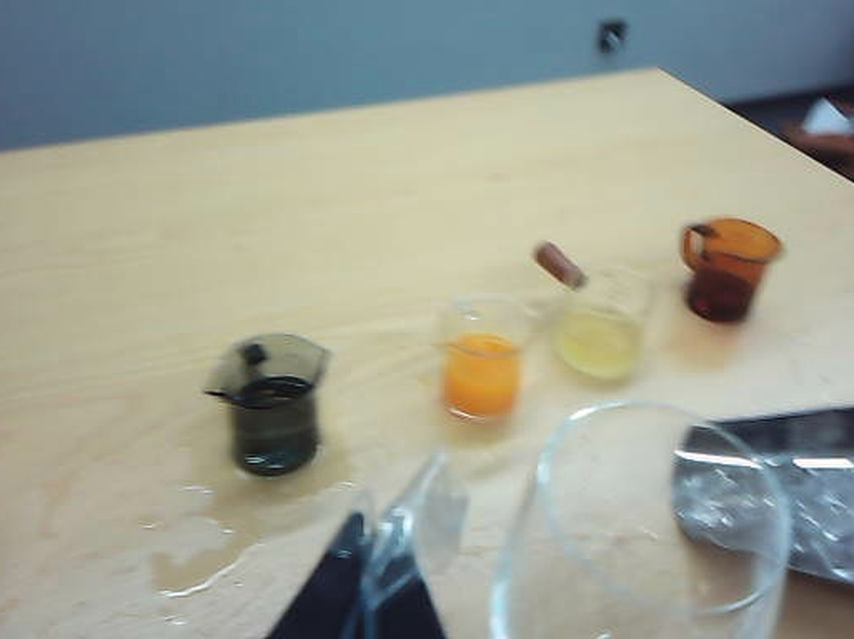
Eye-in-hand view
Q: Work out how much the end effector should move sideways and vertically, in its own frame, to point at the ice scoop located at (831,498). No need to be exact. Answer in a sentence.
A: Shift 8 in right and 9 in down.
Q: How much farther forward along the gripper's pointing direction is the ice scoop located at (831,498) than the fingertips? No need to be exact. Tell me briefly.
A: Roughly 9 in.
